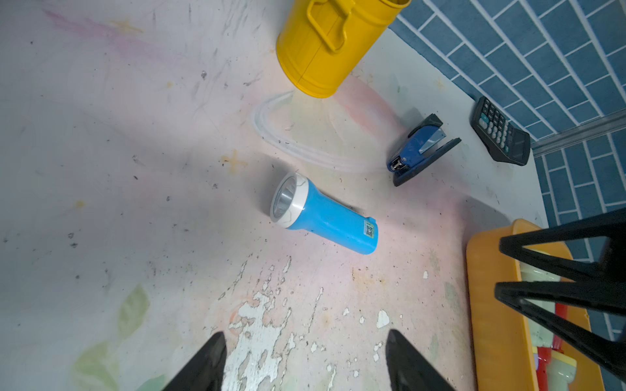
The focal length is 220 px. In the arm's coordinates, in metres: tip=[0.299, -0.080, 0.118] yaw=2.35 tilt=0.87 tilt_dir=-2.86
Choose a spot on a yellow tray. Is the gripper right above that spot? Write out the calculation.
Yellow tray: pixel (503, 349)
Spot straight below the gripper: (242, 303)
Gap right in the picture ~ 0.324 m
Gap up in the picture ~ -0.065 m
Picture right, in the arm's axes = (cos(yaw), sin(yaw)) = (cos(2.35), sin(2.35)) = (-0.703, 0.711)
Picture up, in the arm's axes = (-sin(yaw), cos(yaw)) = (-0.711, -0.703)
Move = gap right * picture right + gap up * picture up = 0.324 * (-0.703, 0.711) + (-0.065) * (-0.711, -0.703) = (-0.182, 0.276) m
Target = tip + move = (0.299, -0.080) + (-0.182, 0.276) = (0.117, 0.196) m
Length of the move = sqrt((-0.182)**2 + 0.276**2) = 0.331 m
Lined up (within 0.02 m)? 0.331 >= 0.02, so no
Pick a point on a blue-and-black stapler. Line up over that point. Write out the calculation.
Blue-and-black stapler: pixel (407, 163)
Spot straight below the gripper: (242, 303)
Gap right in the picture ~ 0.201 m
Gap up in the picture ~ 0.155 m
Picture right, in the arm's axes = (cos(yaw), sin(yaw)) = (cos(2.35), sin(2.35)) = (-0.703, 0.711)
Picture up, in the arm's axes = (-sin(yaw), cos(yaw)) = (-0.711, -0.703)
Move = gap right * picture right + gap up * picture up = 0.201 * (-0.703, 0.711) + 0.155 * (-0.711, -0.703) = (-0.252, 0.034) m
Target = tip + move = (0.299, -0.080) + (-0.252, 0.034) = (0.047, -0.046) m
Length of the move = sqrt((-0.252)**2 + 0.034**2) = 0.254 m
Lined up to begin with (within 0.02 m)? 0.254 >= 0.02, so no
